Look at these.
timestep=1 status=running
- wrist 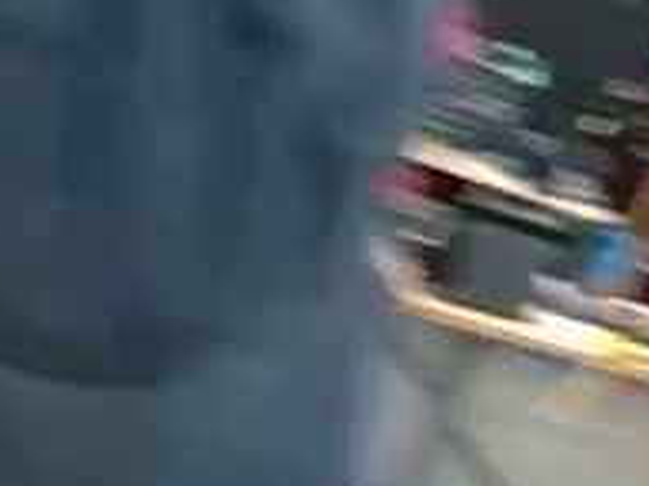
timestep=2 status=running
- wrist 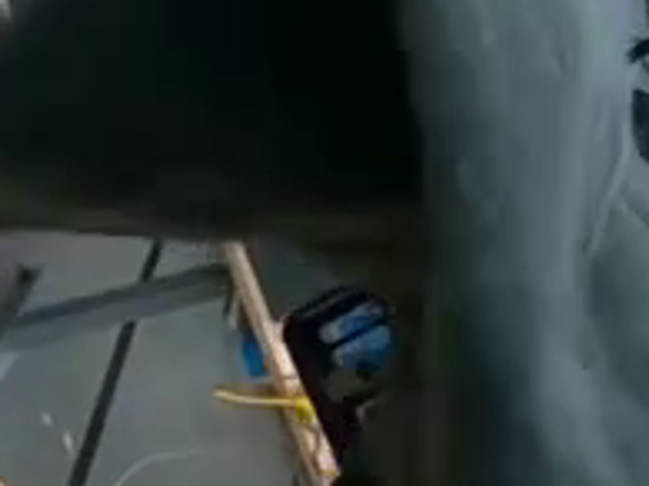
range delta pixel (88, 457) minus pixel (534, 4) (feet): 10.4
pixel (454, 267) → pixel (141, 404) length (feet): 12.5
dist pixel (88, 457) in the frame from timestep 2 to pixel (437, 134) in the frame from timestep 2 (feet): 10.9
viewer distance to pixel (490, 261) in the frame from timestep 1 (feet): 8.1
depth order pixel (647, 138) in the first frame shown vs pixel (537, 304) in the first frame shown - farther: pixel (647, 138) in the first frame shown
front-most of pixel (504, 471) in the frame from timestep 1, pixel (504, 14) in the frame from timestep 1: pixel (504, 471) in the frame from timestep 1
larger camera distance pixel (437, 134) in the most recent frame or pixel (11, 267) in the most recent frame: pixel (11, 267) in the most recent frame
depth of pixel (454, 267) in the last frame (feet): 0.3
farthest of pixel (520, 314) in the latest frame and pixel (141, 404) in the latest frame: pixel (141, 404) in the latest frame
